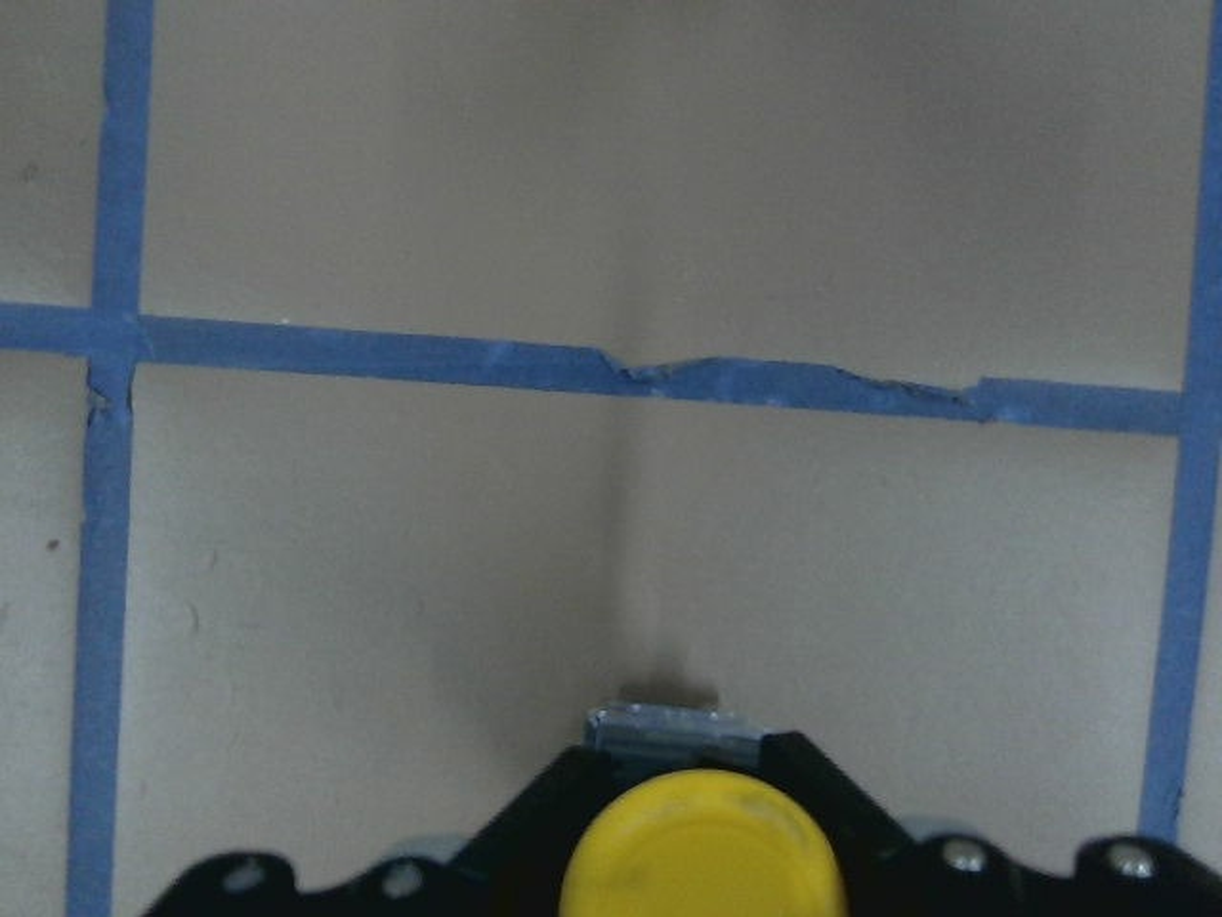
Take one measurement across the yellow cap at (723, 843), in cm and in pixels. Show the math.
True span ~ 3.5 cm
Edge pixels: (579, 843), (829, 843)
Span in the image = 829 - 579 = 250 px
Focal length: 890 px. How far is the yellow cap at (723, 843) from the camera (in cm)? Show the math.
Depth = focal length * true span / span in the image = 890 * 3.5 / 250 = 12.5 cm
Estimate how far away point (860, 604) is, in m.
0.20
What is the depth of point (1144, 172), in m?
0.19
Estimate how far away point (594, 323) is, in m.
0.19
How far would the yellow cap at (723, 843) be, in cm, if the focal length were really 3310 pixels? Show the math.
Depth = focal length * true span / span in the image = 3310 * 3.5 / 250 = 46.3 cm
